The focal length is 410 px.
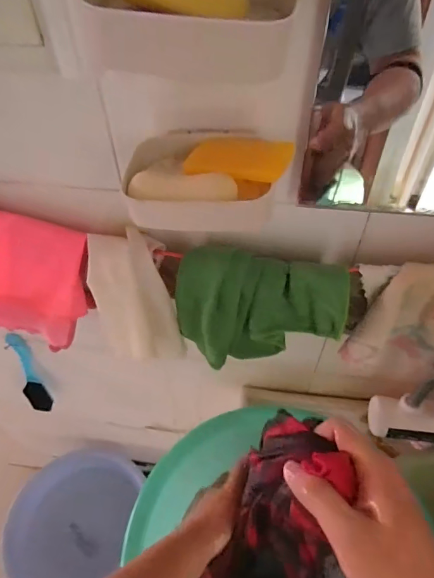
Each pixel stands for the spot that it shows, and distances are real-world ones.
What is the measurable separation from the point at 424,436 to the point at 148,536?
1.316ft

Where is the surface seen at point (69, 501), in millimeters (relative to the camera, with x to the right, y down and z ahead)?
(-369, 534, 1032)

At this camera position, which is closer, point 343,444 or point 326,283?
point 343,444

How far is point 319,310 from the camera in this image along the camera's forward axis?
0.434 m

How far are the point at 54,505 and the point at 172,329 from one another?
0.799 m

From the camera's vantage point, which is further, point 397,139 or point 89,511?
point 397,139

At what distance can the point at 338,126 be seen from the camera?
1.847 feet

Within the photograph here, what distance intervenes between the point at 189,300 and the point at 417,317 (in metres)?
0.253

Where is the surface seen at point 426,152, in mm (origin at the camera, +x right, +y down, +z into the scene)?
(868, -564, 1703)

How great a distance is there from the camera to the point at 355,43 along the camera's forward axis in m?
0.756

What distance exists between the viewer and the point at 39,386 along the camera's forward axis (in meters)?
0.802

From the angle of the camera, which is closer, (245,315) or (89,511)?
(245,315)

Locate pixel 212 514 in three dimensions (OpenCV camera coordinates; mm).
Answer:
(-4, 240, 437)

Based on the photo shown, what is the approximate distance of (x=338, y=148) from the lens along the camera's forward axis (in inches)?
23.24

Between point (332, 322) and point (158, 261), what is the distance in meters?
0.197

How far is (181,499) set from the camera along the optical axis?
1.676ft

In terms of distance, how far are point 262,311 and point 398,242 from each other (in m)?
0.166

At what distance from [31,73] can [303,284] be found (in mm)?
552

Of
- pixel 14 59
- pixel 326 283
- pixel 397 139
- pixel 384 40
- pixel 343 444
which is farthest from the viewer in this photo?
pixel 397 139

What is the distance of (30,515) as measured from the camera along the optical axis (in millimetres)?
958

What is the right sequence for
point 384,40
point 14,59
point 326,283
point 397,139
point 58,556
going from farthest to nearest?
point 397,139, point 58,556, point 384,40, point 14,59, point 326,283

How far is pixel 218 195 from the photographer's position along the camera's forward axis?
31.4 cm

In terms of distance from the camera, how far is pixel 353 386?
674mm
